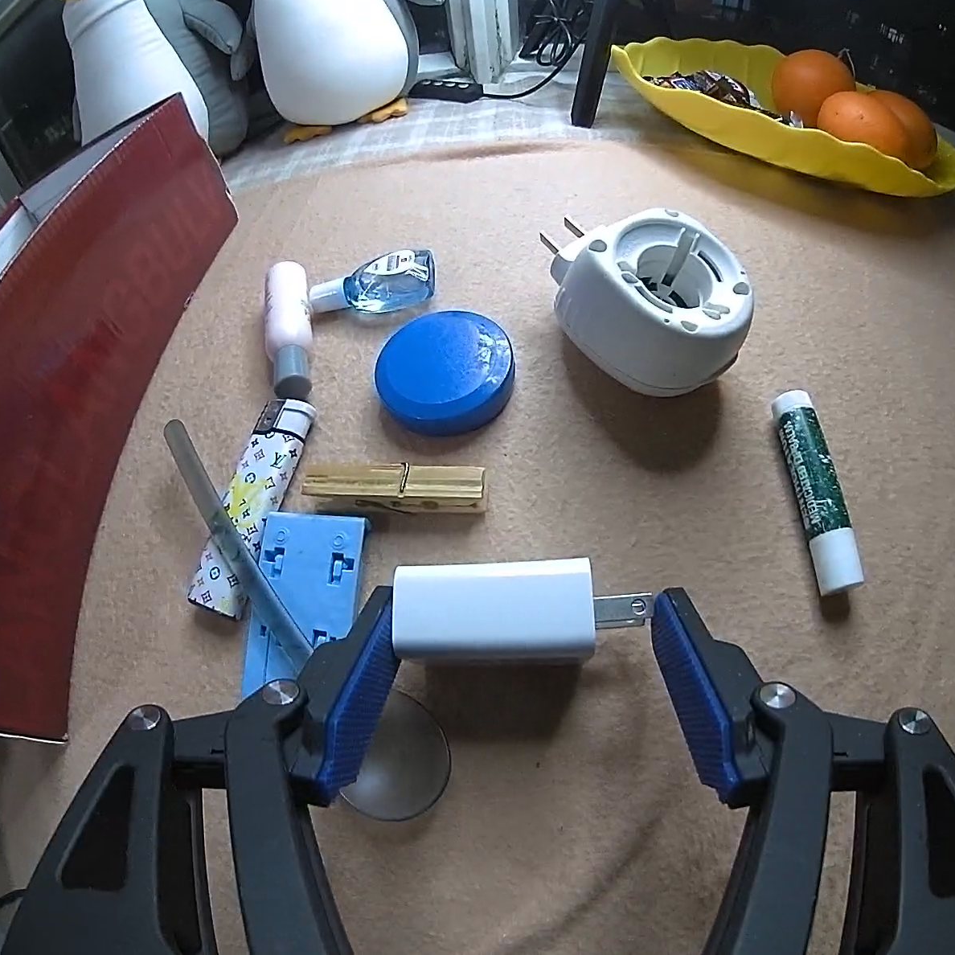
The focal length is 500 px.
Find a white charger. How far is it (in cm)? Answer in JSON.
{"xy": [531, 608], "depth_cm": 11.0}
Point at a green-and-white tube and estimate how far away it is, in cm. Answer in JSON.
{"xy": [826, 521], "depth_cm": 13.8}
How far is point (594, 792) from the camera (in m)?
0.118
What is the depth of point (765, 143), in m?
0.218
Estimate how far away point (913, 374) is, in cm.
18.0
